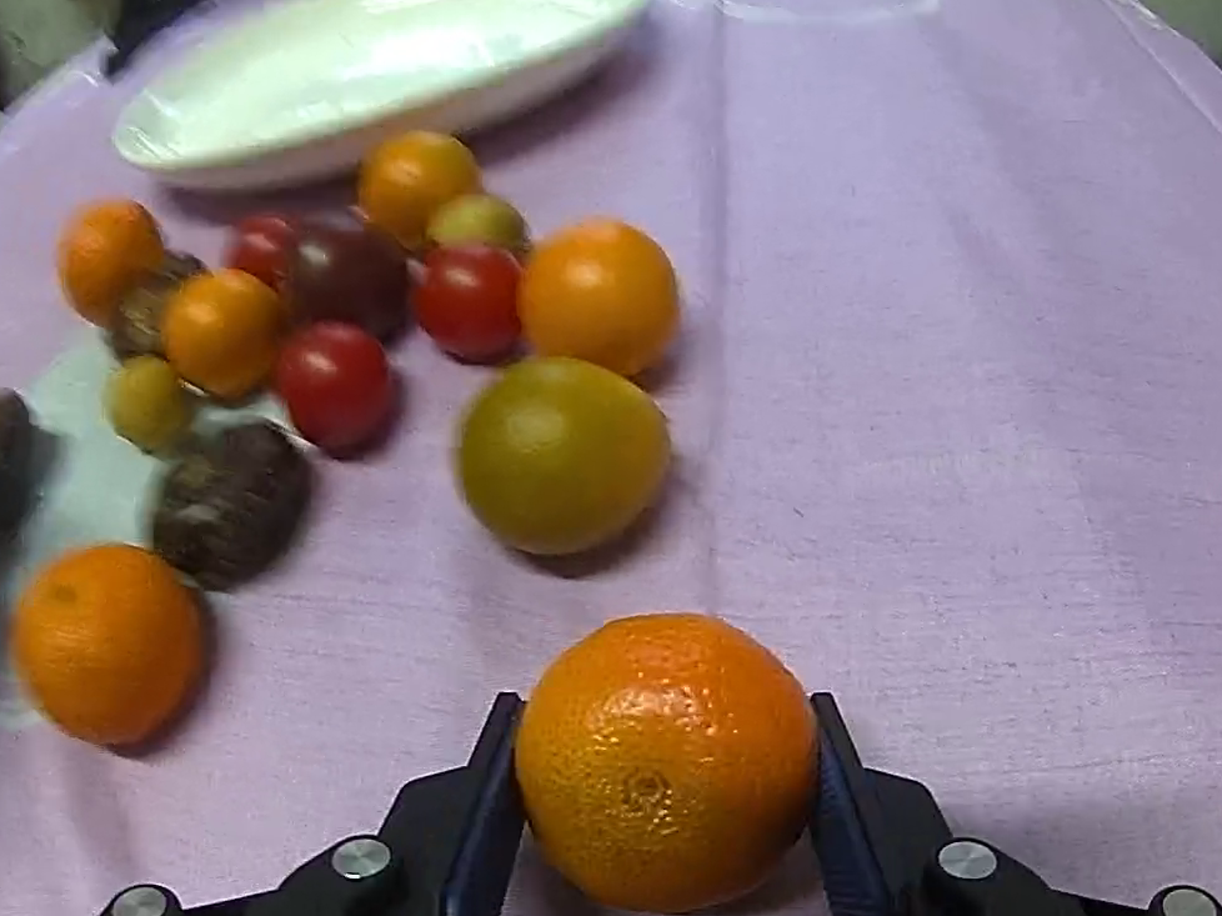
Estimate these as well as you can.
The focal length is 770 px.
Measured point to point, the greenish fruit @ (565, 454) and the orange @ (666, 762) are 0.061 m apart.
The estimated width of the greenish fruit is 0.039 m.
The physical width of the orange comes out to 0.042 m.
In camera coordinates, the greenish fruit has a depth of 0.135 m.
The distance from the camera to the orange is 0.096 m.
